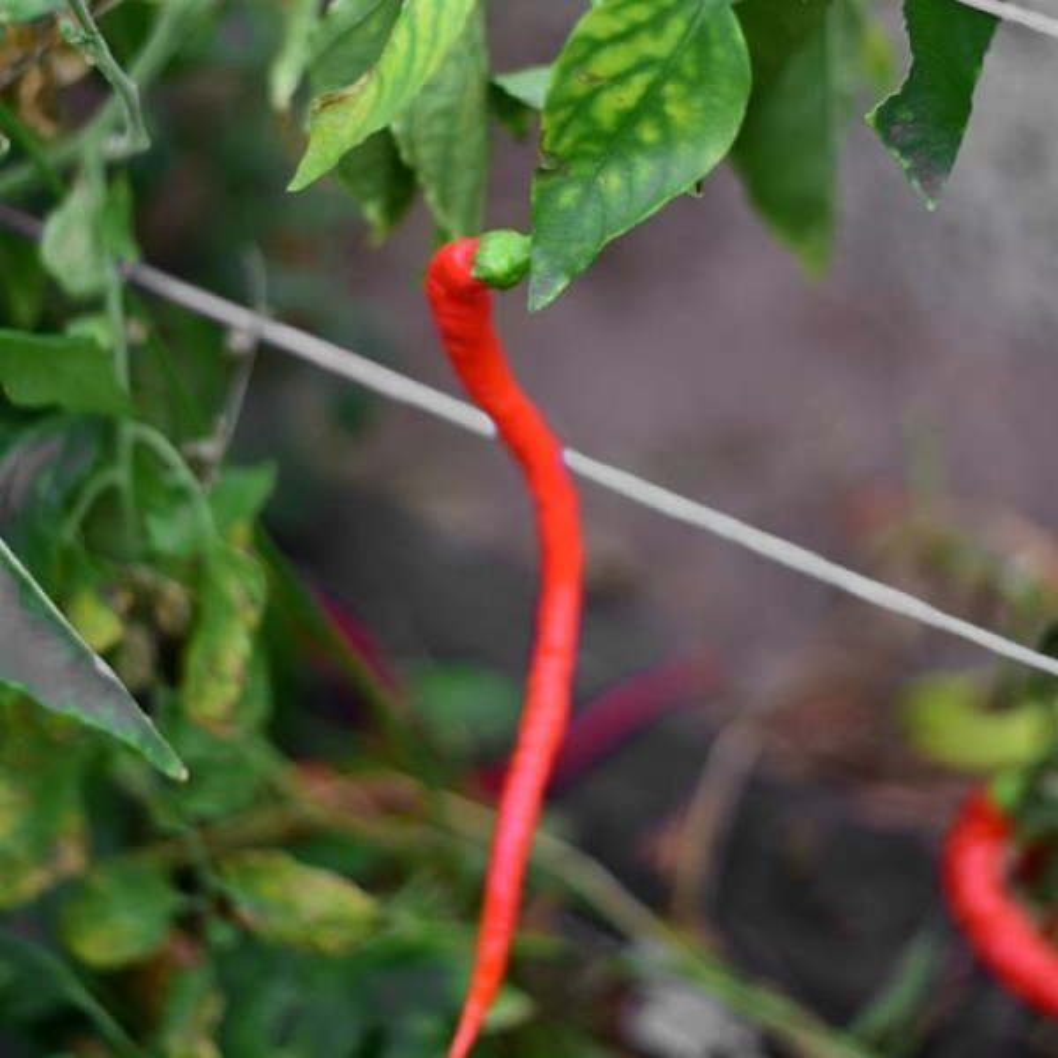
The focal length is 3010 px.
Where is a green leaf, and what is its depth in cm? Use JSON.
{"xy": [223, 639], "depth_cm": 76.6}
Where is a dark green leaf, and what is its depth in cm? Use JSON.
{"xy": [297, 901], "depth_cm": 81.2}
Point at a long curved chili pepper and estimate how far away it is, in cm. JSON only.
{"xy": [554, 605], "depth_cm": 74.9}
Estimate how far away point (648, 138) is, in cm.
65.6
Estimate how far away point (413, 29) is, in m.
0.642
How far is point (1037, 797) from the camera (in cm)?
87.3
